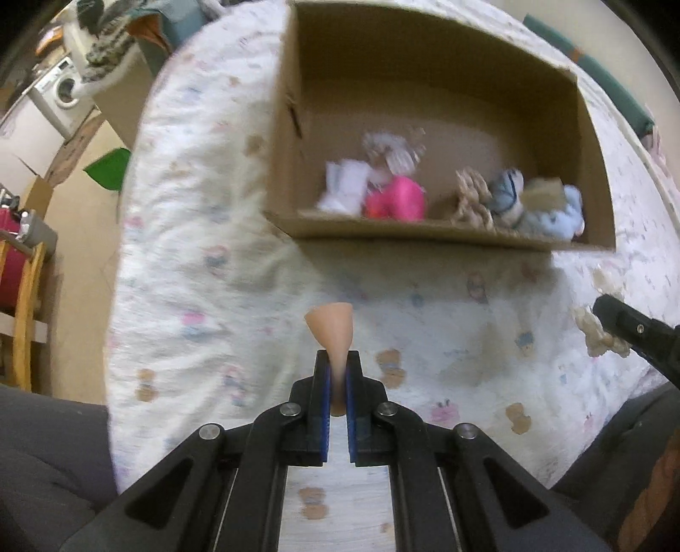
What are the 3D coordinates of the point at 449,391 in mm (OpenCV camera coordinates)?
(83, 76, 170)

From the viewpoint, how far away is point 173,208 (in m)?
0.201

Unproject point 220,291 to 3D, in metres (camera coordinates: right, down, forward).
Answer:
(-0.086, 0.002, 0.181)

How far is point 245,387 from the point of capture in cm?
17.1

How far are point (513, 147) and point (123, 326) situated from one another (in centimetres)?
42.3

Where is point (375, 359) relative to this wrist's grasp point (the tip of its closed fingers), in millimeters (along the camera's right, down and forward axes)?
(28, 15, 47)

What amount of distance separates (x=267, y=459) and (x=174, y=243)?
192 mm

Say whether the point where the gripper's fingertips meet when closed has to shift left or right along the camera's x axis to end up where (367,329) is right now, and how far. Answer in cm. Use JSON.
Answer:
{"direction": "right", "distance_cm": 2.2}

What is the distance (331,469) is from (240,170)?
0.263 m

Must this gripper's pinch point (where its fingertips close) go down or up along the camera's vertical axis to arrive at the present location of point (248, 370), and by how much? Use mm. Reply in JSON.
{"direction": "down", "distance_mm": 24}

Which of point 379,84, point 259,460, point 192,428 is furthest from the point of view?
point 379,84

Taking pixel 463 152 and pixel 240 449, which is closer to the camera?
pixel 240 449

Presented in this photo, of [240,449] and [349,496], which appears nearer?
[240,449]

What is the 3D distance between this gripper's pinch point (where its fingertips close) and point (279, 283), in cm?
7.5

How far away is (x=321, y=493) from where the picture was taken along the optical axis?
0.134 metres

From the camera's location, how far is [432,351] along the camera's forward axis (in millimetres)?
180

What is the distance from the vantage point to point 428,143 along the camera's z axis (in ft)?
0.684

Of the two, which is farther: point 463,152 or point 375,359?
point 463,152

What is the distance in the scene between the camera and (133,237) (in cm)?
20.3

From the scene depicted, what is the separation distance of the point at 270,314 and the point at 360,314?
63mm

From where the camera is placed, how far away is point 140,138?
0.218m

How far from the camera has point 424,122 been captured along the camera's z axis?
0.207m

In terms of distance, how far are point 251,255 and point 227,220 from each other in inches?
2.16

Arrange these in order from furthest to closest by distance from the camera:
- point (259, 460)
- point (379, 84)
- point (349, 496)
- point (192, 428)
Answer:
point (379, 84), point (192, 428), point (349, 496), point (259, 460)

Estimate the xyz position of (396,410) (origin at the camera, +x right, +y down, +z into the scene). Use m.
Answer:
(0.020, 0.040, 0.078)

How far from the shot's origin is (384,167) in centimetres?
20.2

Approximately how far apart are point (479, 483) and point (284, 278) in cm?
16.5
